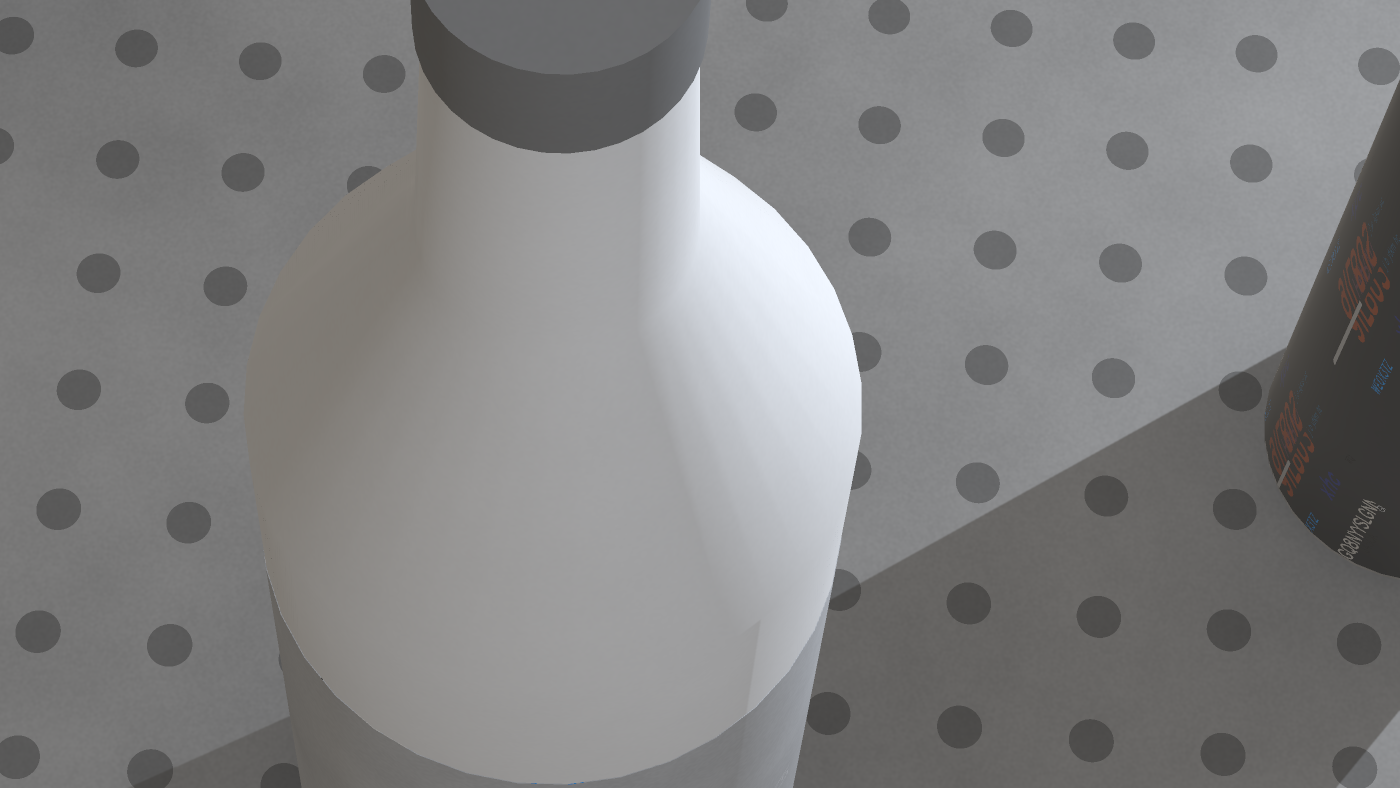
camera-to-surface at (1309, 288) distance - 72.4 cm
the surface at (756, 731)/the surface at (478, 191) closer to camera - the surface at (478, 191)
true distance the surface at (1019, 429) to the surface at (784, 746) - 15.3 cm
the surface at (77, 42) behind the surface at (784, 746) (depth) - 16.2 cm
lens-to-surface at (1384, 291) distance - 62.3 cm
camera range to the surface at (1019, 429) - 71.1 cm
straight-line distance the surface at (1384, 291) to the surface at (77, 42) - 24.5 cm
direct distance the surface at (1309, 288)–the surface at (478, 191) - 32.4 cm
